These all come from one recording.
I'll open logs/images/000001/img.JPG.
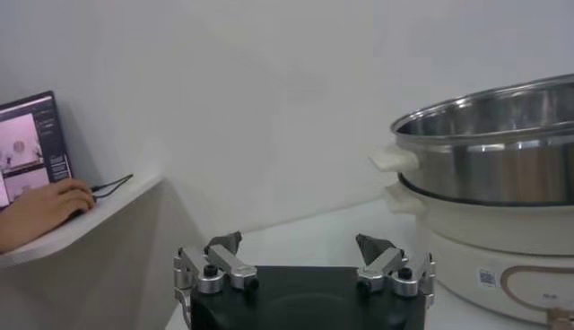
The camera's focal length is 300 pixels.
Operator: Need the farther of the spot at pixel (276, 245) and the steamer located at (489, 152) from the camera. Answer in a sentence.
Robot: My answer is the spot at pixel (276, 245).
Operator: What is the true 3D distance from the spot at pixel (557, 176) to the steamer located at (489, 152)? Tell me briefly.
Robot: Best guess: 53mm.
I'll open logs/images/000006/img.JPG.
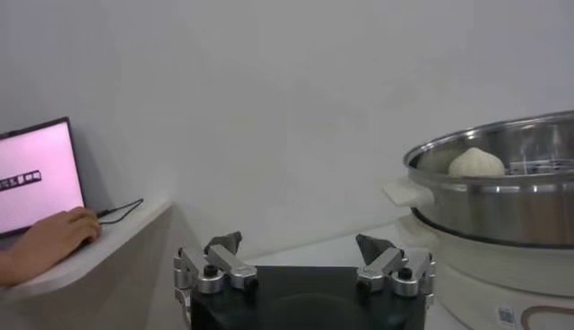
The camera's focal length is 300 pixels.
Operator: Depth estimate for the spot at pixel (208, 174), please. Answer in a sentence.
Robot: The camera is 722mm from the spot at pixel (208, 174).
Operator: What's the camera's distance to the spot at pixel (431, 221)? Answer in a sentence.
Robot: I'd estimate 374mm.
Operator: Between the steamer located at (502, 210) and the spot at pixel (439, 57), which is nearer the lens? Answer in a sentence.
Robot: The closer one is the steamer located at (502, 210).
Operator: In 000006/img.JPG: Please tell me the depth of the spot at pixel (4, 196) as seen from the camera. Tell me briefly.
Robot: Maybe 711mm.
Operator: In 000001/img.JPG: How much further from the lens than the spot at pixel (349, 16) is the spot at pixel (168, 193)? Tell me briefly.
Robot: Around 115mm deeper.
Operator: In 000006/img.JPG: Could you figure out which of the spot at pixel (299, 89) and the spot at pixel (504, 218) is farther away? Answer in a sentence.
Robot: The spot at pixel (299, 89) is farther.
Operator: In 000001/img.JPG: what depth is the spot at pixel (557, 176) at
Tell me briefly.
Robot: Close to 249mm.
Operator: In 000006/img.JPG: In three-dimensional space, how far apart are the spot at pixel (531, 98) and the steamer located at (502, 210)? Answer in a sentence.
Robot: It comes to 523mm.
